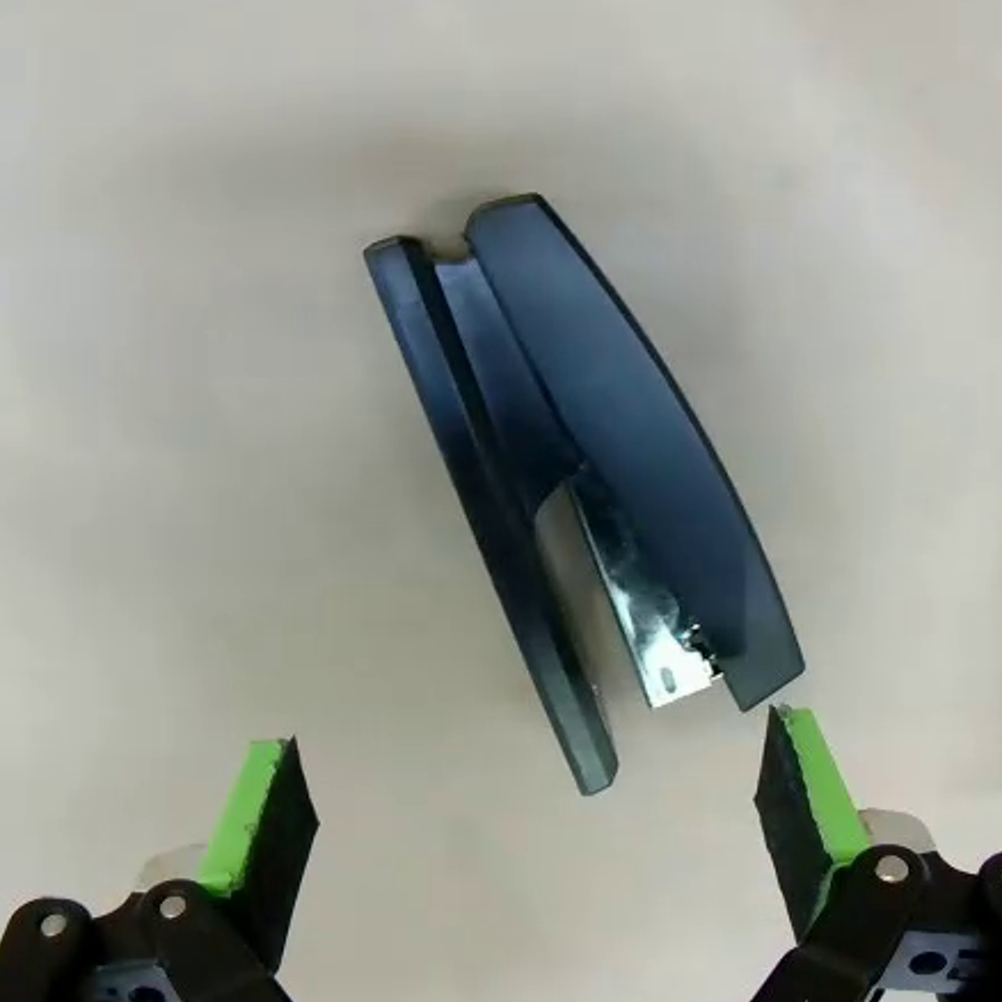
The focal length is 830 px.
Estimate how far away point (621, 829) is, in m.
0.210
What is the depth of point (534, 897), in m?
0.221
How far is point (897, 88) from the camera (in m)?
0.145
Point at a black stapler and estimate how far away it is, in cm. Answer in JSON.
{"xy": [547, 394], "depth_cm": 14.6}
